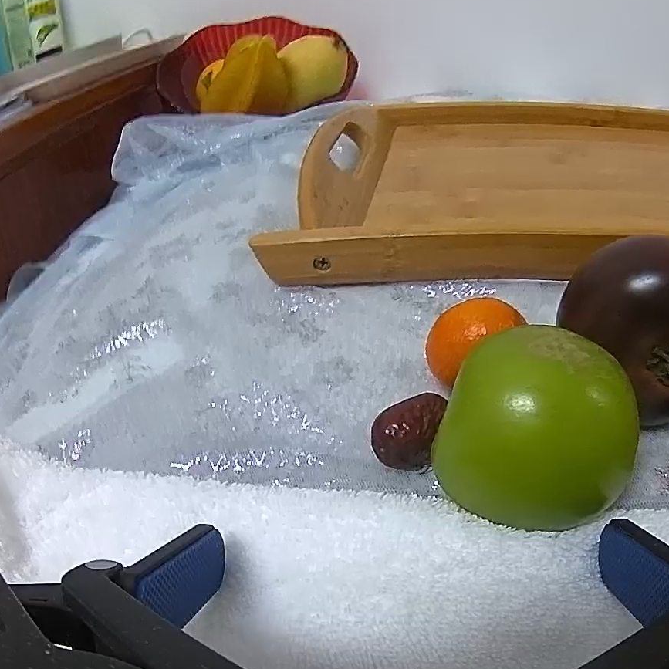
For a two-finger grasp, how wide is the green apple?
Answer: 0.052 metres
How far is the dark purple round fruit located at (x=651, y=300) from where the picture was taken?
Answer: 0.164 metres
